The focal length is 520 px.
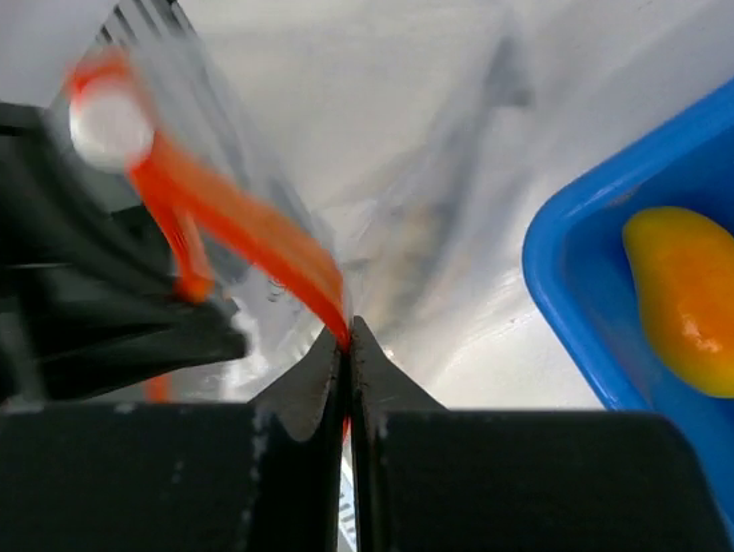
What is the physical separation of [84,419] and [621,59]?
1.311 ft

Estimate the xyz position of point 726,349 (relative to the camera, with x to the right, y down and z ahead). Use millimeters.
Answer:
(205, 42, 297)

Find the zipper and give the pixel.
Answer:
[243,235]

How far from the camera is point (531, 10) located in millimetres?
366

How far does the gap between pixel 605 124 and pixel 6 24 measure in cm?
55.1

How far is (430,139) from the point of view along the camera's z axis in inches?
16.41

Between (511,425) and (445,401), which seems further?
(445,401)

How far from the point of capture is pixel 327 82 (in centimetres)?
45.1

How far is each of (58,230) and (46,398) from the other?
2.46 inches

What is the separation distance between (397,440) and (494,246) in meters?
0.386

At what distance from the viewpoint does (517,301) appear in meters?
0.405

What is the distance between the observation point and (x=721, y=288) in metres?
0.293

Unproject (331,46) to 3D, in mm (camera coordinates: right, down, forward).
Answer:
(-30, -203, 442)

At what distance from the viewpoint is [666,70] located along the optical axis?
33.5 centimetres

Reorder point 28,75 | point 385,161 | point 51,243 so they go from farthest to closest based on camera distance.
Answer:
point 28,75
point 385,161
point 51,243

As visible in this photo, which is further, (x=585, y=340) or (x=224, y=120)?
(x=224, y=120)

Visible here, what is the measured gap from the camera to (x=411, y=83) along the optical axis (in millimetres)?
416

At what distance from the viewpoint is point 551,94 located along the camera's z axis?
0.370m
